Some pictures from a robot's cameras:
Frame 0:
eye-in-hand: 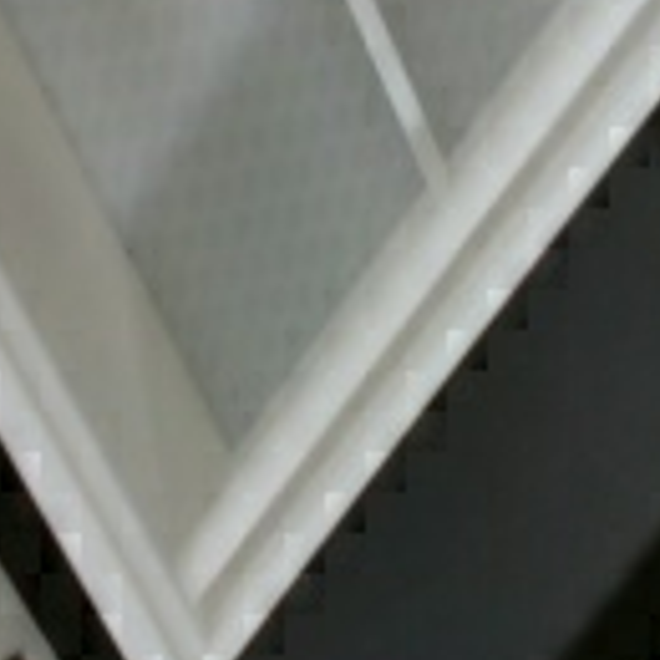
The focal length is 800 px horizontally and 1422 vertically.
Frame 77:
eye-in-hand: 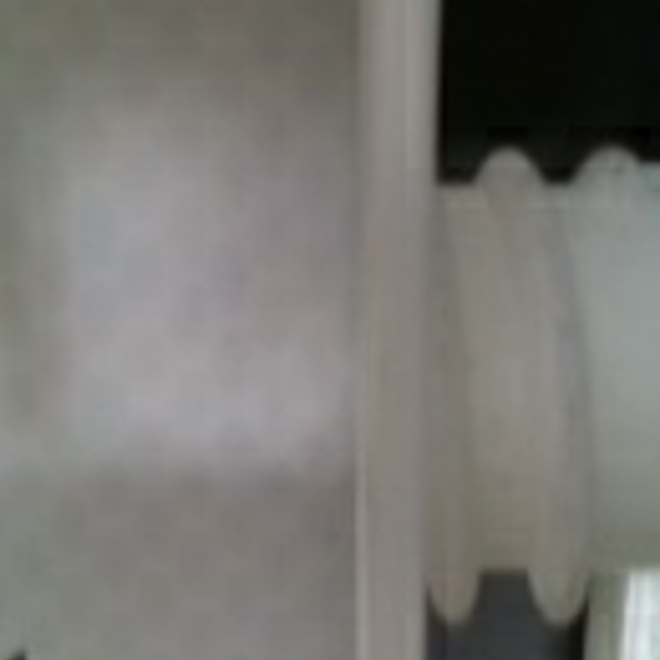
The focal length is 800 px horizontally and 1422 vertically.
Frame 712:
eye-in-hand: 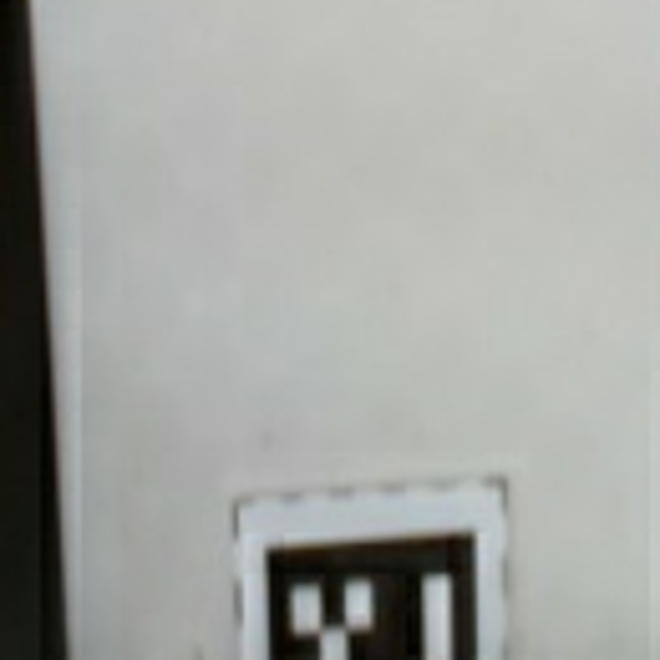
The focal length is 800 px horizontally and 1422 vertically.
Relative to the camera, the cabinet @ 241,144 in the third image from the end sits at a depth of 18.8 centimetres.
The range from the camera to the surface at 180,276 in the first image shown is 19.3 centimetres.
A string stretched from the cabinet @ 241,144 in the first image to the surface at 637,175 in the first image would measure 9.6 centimetres.
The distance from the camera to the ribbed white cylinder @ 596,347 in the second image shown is 6.7 centimetres.
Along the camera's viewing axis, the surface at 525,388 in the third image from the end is 20.2 centimetres out.
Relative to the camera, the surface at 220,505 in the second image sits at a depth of 11.0 centimetres.
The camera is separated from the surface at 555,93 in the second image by 9.9 centimetres.
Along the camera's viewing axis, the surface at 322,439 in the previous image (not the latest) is 10.8 centimetres out.
